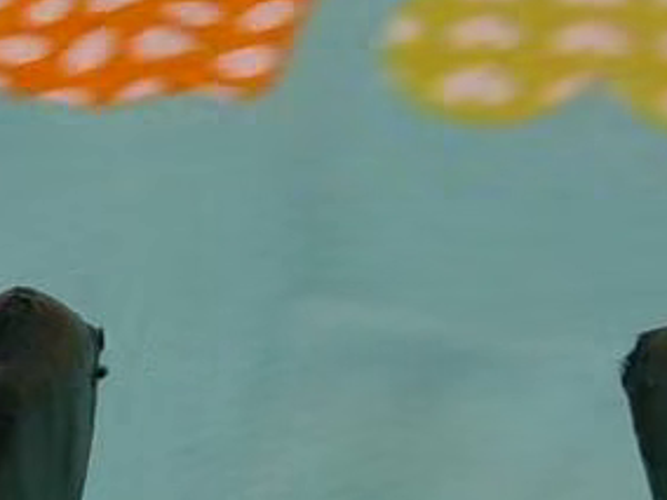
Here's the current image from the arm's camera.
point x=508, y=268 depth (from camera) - 230 mm.
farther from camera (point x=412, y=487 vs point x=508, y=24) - Point x=508, y=24.
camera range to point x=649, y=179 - 251 mm.
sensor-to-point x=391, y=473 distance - 188 mm.
